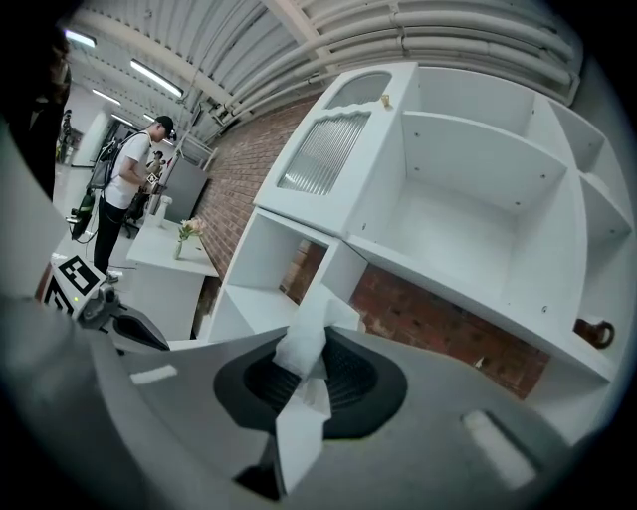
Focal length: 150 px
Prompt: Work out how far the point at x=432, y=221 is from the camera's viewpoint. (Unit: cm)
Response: 37.4 centimeters

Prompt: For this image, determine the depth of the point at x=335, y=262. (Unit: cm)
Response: 25.8 centimeters

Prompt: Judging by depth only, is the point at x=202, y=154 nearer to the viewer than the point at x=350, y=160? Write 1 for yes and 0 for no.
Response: 0

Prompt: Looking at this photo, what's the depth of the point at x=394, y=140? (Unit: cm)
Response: 25.1 centimeters

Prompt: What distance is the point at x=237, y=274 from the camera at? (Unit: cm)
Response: 41.5 centimeters

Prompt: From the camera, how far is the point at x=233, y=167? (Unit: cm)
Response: 139.2 centimeters

